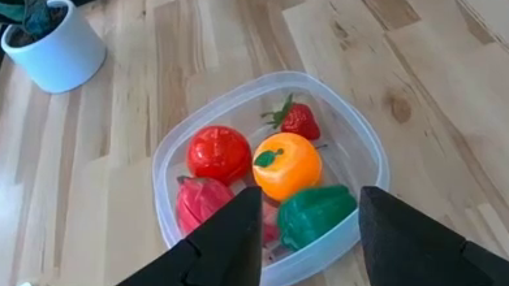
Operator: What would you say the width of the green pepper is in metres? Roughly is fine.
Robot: 0.03
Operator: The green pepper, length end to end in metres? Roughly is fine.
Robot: 0.06
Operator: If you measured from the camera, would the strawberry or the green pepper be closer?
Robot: green pepper
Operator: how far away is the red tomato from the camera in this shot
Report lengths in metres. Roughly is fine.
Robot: 0.34
